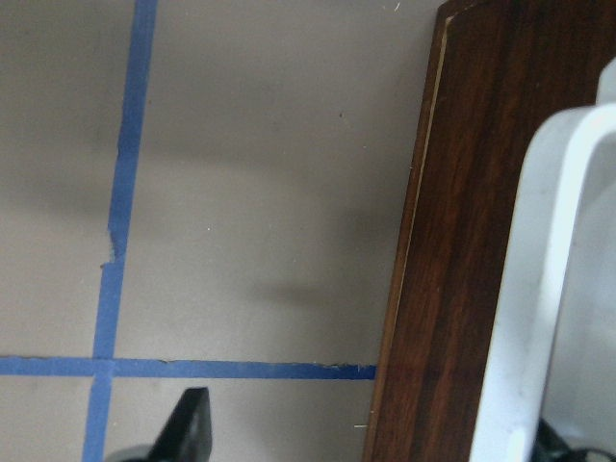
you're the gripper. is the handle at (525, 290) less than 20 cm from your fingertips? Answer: yes
